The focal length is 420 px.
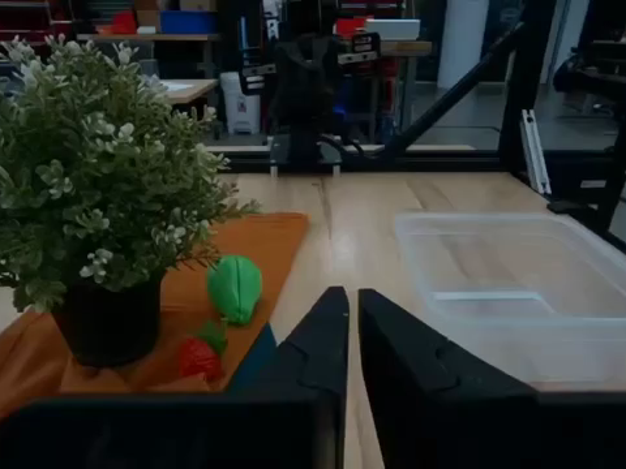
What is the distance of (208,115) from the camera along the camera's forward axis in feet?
0.99

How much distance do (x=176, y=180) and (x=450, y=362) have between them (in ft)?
0.70

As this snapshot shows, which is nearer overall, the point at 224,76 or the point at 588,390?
the point at 588,390

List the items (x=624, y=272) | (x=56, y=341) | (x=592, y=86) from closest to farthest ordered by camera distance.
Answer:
(x=56, y=341) < (x=624, y=272) < (x=592, y=86)

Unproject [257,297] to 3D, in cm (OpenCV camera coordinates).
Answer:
(-4.8, 5.5, 36.5)

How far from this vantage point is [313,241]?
1.664ft

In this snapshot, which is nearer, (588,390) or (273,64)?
(588,390)

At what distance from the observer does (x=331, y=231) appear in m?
0.53

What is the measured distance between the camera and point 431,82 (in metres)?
4.67

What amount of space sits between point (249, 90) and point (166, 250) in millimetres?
378

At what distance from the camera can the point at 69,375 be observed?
0.968 ft

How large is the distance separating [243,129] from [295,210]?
11.317 feet

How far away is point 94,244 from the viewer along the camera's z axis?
8.82 inches

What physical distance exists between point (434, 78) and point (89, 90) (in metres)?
4.95

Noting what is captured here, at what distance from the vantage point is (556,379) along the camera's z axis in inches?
12.18

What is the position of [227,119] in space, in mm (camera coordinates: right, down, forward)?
(-776, -1048, 3848)

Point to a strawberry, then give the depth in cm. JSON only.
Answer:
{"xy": [201, 355], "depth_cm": 29.4}

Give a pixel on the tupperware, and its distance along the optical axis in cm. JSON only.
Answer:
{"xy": [535, 282], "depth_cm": 42.8}

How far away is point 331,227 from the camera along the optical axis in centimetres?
54.1
